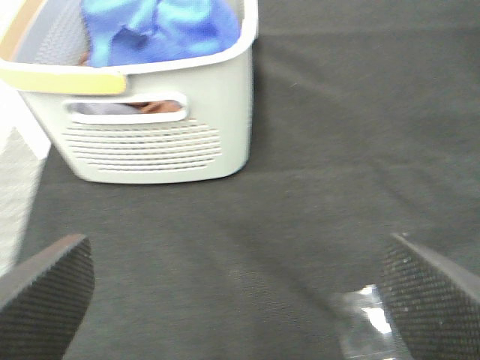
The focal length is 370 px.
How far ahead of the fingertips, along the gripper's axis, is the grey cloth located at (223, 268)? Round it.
About 9 in.

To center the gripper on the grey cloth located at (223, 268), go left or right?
Left.

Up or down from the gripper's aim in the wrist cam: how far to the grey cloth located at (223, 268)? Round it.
Down: 7 in.

